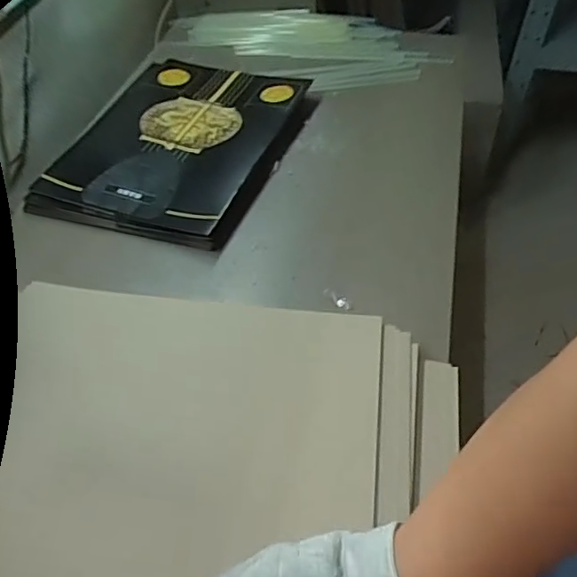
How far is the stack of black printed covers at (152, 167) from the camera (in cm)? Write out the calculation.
Edges: (24, 211), (311, 82)
Actual size ≈ 47.3 cm
Size in pixels = √((311 − 24)² + (211 − 82)²) = 315 px
Focal length ≈ 530 px
Depth = focal length × actual size ÷ size in pixels = 530 × 47.3 ÷ 315 = 79.6 cm
